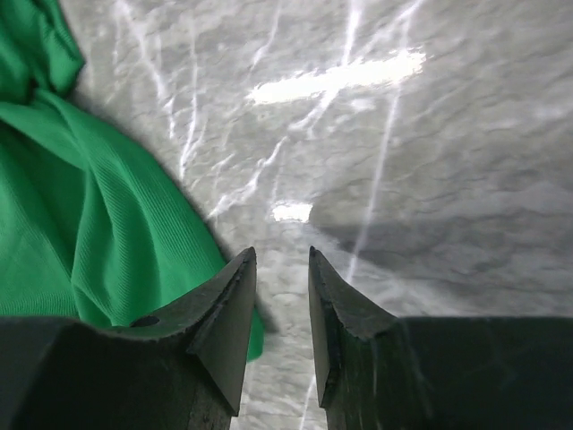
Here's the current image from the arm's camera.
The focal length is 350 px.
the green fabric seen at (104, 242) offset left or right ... 10.8 centimetres to the left
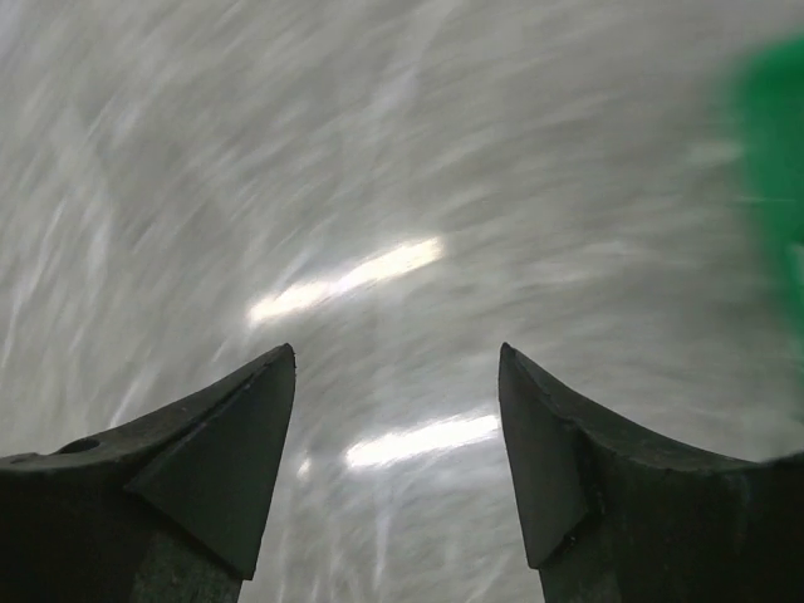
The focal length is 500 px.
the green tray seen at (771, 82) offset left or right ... 17.0 centimetres to the right
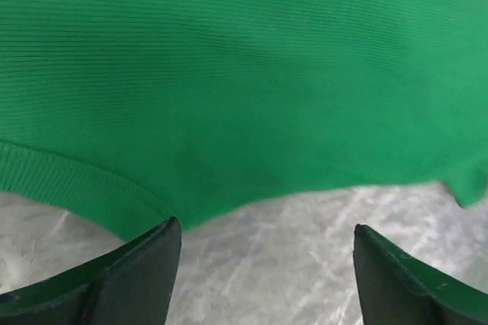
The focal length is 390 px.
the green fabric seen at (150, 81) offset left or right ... 4.7 centimetres to the left
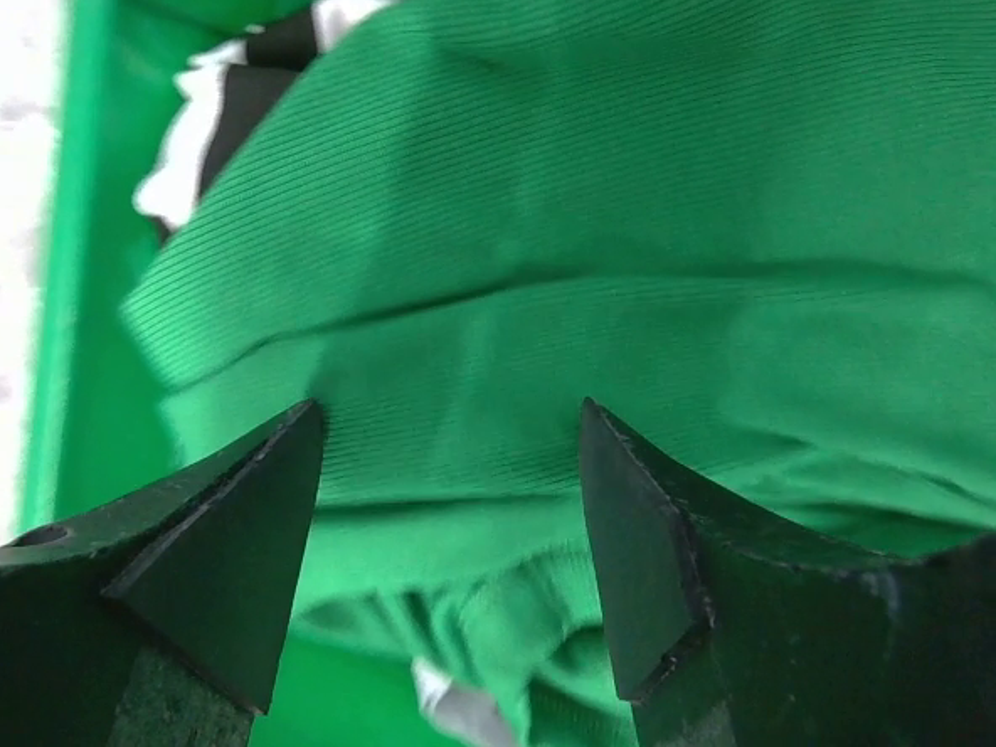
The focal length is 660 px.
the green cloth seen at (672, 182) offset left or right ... 4.6 centimetres to the right
